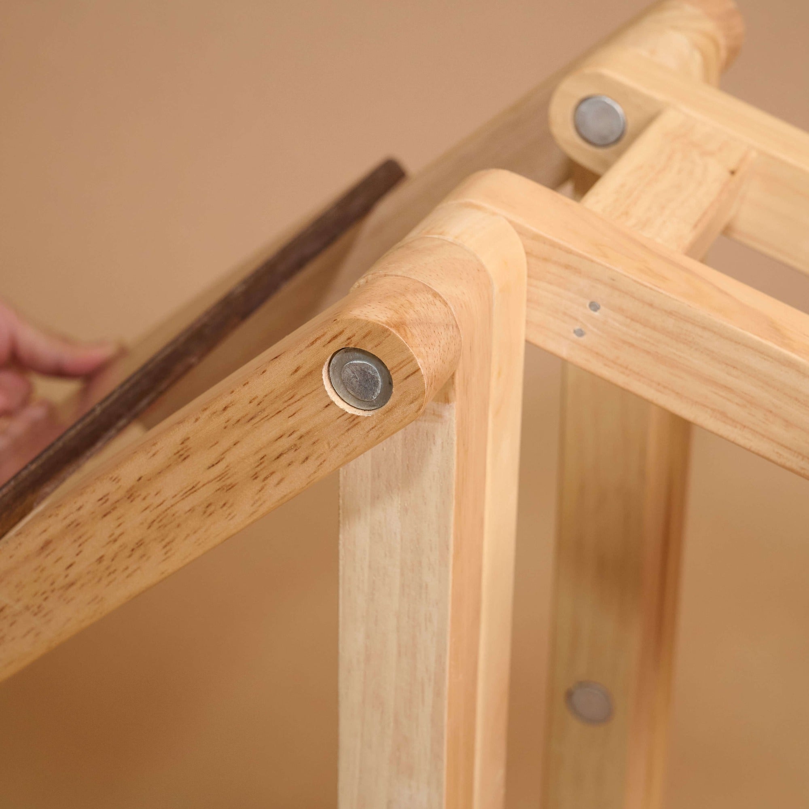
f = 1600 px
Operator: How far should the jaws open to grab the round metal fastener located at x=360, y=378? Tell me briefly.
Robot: The physical width of the round metal fastener located at x=360, y=378 comes out to 1.4 centimeters.
